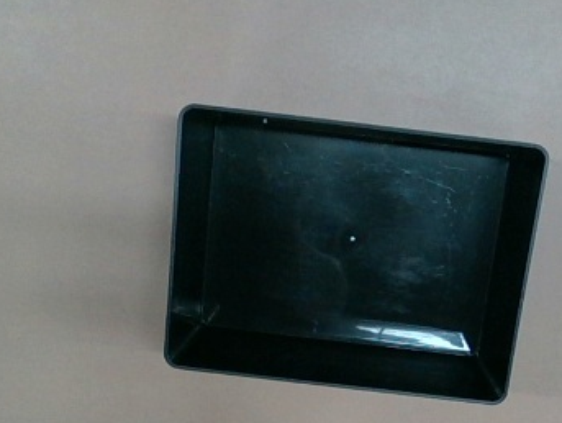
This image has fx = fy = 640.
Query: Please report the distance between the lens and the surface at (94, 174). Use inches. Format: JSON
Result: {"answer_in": 27.0}
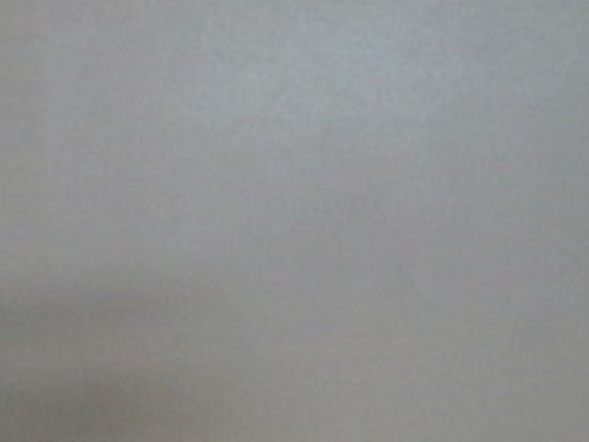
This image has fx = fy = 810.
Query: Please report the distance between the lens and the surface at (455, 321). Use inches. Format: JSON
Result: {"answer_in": 26.5}
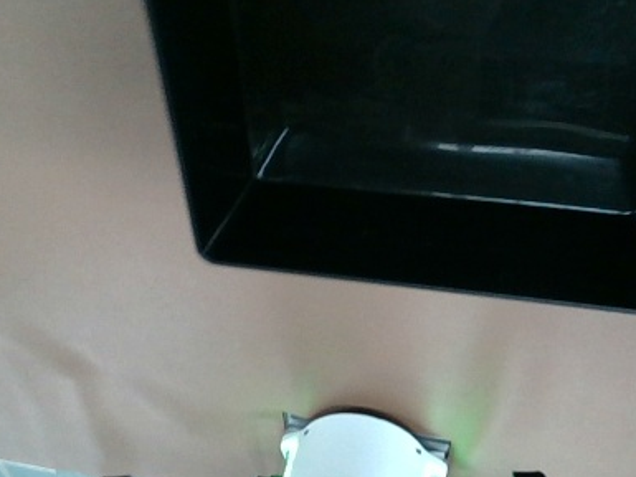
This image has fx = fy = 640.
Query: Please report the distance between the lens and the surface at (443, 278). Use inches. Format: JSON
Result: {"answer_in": 17.0}
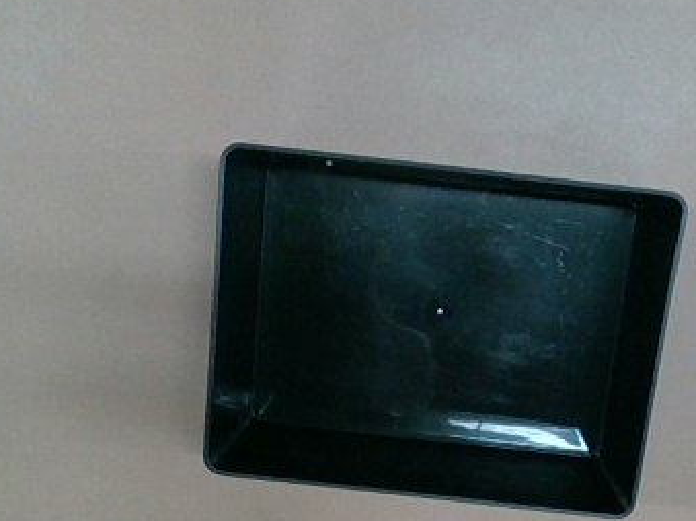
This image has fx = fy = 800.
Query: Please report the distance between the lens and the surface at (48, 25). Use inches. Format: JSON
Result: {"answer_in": 26.4}
